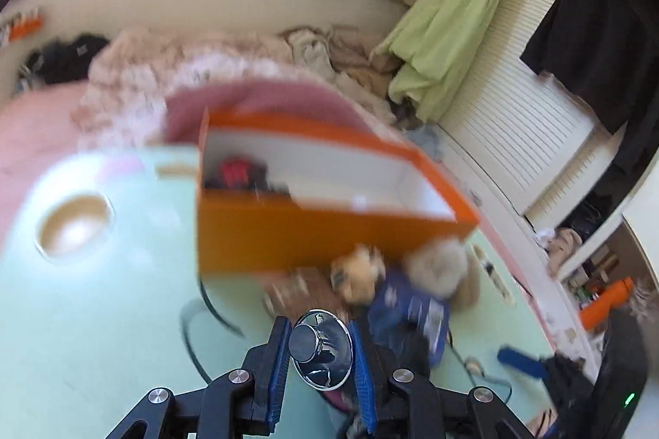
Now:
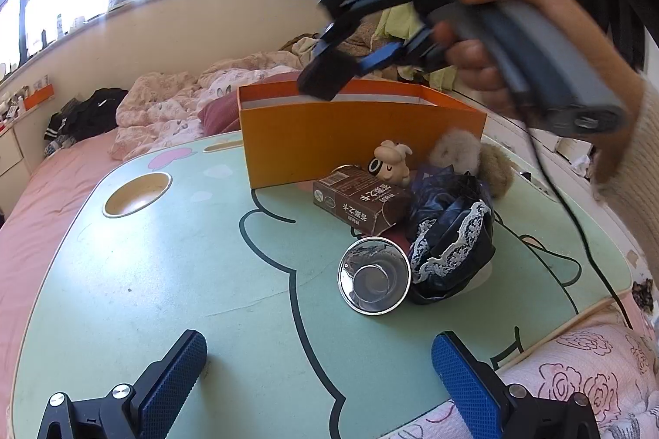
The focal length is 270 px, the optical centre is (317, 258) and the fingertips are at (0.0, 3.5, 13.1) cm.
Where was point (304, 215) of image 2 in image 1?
[252, 327]
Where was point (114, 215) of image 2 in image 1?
[46, 254]
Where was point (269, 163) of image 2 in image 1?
[221, 251]
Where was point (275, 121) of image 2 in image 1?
[232, 220]
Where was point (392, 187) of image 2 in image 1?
[350, 311]
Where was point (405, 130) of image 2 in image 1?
[383, 230]
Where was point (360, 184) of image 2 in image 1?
[316, 306]
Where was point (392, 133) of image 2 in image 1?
[368, 233]
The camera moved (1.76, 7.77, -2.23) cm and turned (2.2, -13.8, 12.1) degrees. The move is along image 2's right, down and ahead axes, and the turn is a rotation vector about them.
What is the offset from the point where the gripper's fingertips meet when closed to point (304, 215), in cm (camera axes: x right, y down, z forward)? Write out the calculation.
Match in image 1: (252, 327)
Lens distortion: small
With the camera's turn undone = (252, 327) rotated by (-2.2, 13.8, -12.1) degrees = (334, 342)
Shift in y = 342 − 215 = 127 px
Pixels from centre = 342 − 258 = 84 px
Depth = (focal length × move down − pixels from centre × move ahead) ÷ shift = (270 × 7.77 − 84 × (-2.23)) ÷ 127 = (2097.9 − (-187.32)) ÷ 127 = 2285.22 ÷ 127 = 18.0 cm
Right of the camera = (x − centre x) × depth ÷ focal length = (304 − 317) × 18.0 ÷ 270 = -0.9 cm
Down from the camera = (y − centre y) × depth ÷ focal length = (215 − 258) × 18.0 ÷ 270 = -2.9 cm
Offset = (right, down, depth) − fingertips = (-0.9, -2.9, 18.0) − (0.0, 3.5, 13.1) = (-0.9, -6.4, 4.9) cm
Between the fingers? no
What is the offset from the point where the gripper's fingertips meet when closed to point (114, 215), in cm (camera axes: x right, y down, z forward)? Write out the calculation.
Match in image 1: (46, 254)
Lens distortion: too large to triangulate
Estimated depth ≈ 18.0 cm
Right of the camera ≈ -17.4 cm
Down from the camera ≈ -3.7 cm
Offset = (right, down, depth) − fingertips = (-17.4, -3.7, 18.0) − (0.0, 3.5, 13.1) = (-17.4, -7.2, 4.9) cm
Between the fingers? no
